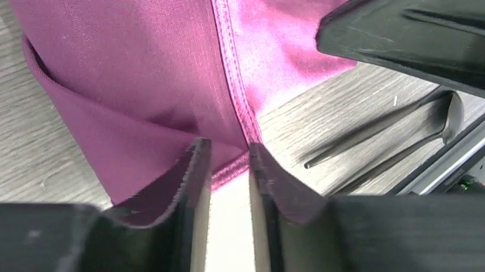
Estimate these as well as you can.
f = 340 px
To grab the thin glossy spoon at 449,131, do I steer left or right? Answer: right
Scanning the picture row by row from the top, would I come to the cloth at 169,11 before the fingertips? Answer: yep
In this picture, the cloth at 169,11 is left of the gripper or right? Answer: left
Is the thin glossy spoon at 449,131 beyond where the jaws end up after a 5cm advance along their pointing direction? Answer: yep
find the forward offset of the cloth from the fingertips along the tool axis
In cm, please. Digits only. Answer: 4.8
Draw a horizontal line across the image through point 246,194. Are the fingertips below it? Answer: nope
